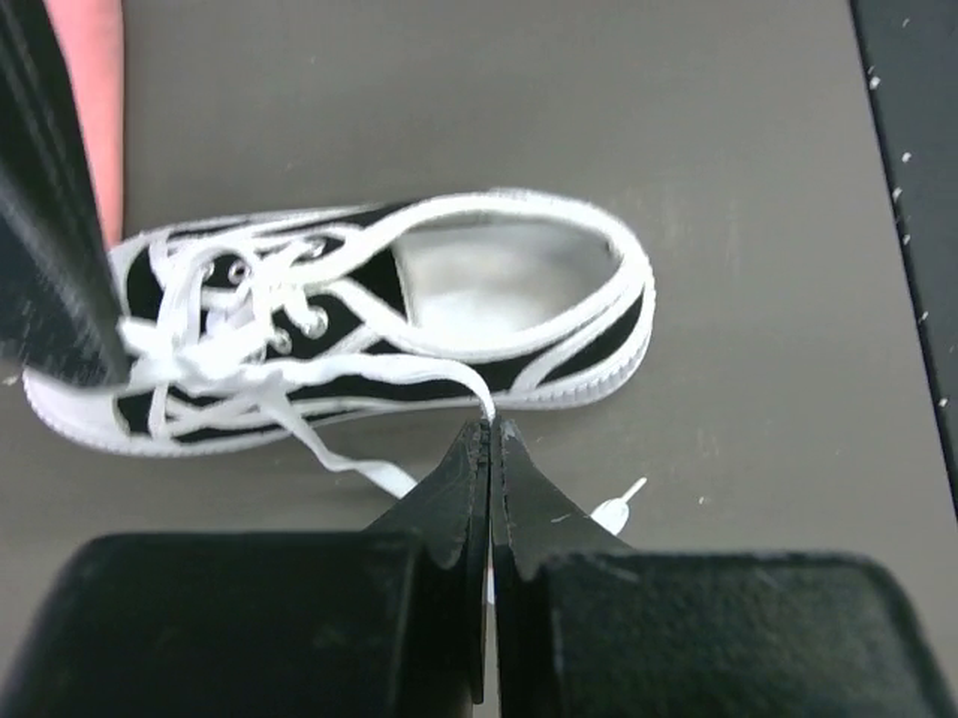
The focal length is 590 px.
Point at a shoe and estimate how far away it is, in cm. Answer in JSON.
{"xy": [271, 328], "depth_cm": 18.2}
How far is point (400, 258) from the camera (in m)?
0.219
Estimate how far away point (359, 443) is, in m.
0.250
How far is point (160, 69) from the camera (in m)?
0.281
